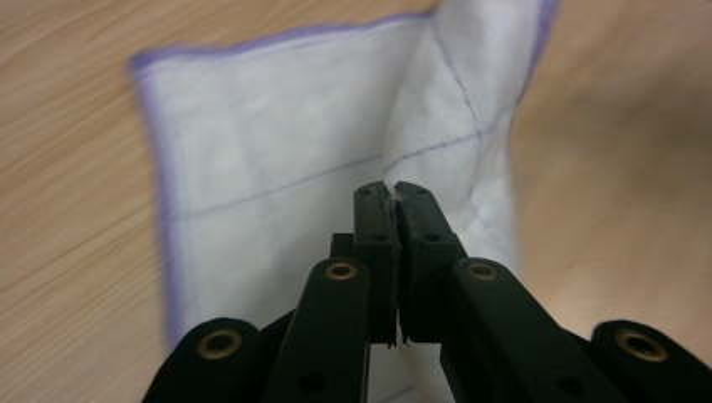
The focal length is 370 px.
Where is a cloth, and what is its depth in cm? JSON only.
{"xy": [303, 113], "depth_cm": 19.0}
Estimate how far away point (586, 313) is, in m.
0.15
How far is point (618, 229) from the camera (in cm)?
16.9
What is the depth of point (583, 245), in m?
0.16
